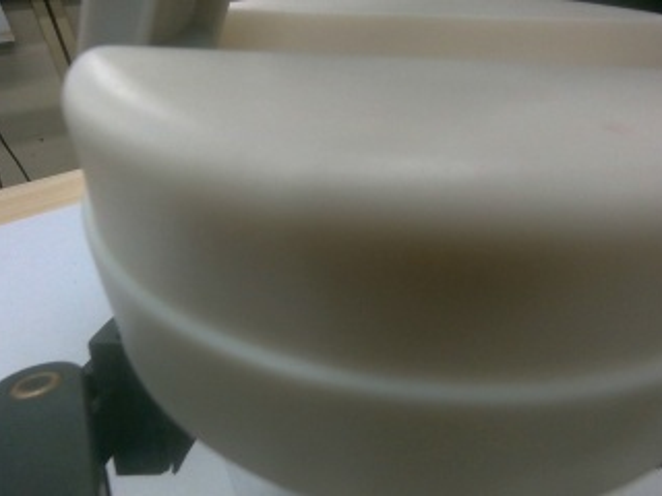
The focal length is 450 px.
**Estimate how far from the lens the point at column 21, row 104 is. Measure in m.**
1.129 meters

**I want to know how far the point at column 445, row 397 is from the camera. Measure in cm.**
5.0 centimeters

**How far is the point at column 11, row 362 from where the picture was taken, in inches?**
6.7 inches

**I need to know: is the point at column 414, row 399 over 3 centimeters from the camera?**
yes

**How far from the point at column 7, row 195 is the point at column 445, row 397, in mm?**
363 millimeters

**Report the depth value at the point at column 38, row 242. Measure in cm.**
23.2 centimeters

